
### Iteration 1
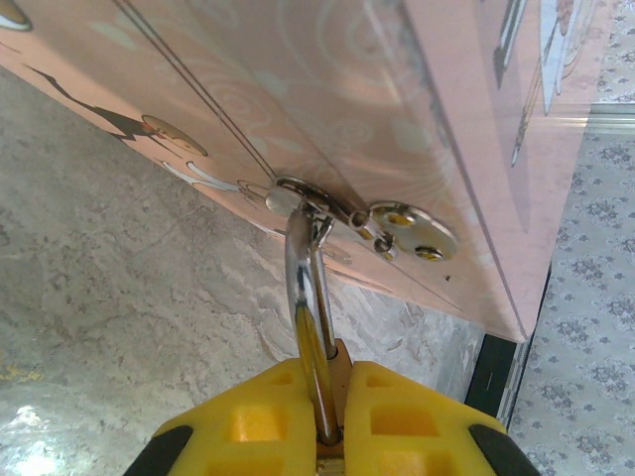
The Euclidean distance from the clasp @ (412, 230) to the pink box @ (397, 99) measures 3cm.
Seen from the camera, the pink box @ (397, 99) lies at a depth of 4cm.
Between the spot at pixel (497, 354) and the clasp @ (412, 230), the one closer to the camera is the clasp @ (412, 230).

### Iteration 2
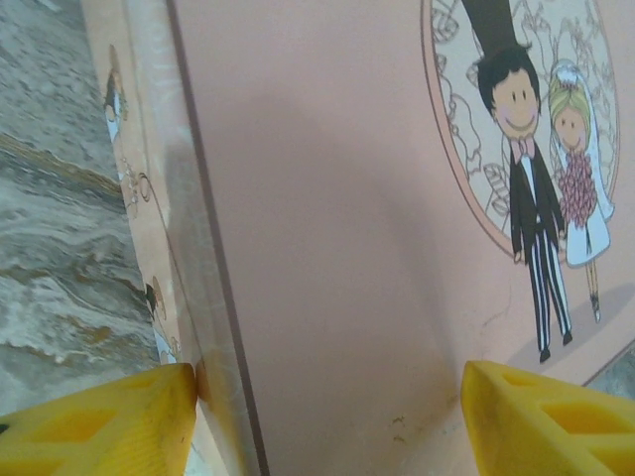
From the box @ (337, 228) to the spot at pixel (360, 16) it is 5cm.
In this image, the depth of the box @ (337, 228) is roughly 8cm.
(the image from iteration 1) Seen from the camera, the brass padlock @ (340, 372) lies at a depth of 8cm.
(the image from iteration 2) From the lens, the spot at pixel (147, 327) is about 14cm away.
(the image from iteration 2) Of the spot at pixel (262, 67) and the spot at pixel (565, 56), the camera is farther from the spot at pixel (565, 56).
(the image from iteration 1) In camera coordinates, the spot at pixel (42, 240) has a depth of 9cm.
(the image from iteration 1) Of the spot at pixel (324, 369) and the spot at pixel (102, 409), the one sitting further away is the spot at pixel (102, 409).
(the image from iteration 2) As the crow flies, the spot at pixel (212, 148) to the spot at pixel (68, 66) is 9cm.
